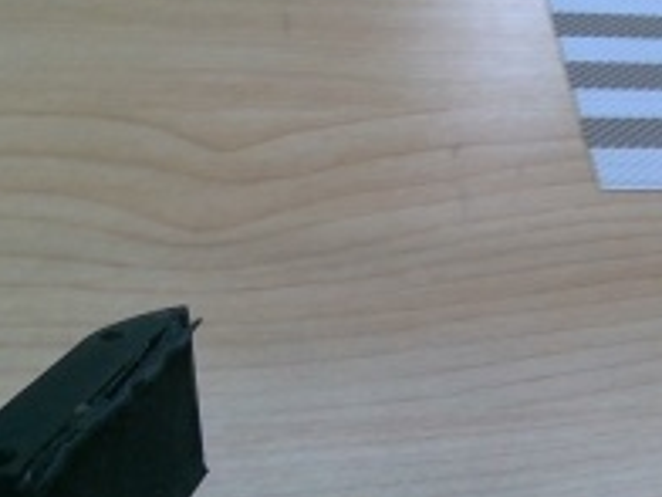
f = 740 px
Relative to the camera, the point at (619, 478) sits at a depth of 0.132 m.
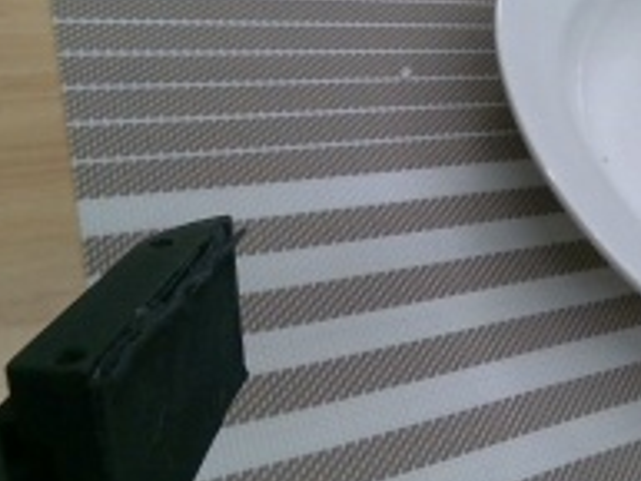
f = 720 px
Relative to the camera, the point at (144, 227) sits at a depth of 0.204 m.
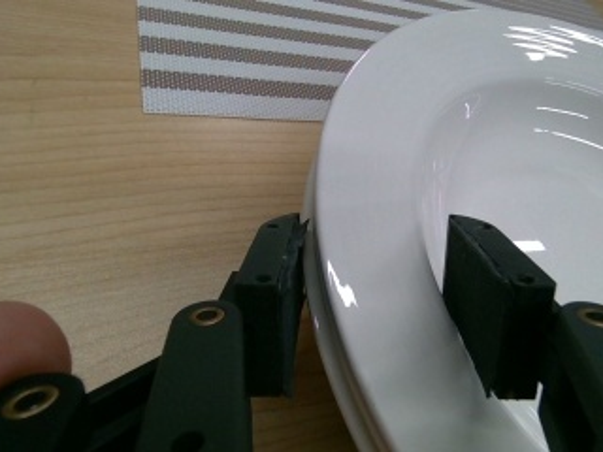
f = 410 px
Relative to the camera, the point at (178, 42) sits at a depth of 0.188 m.
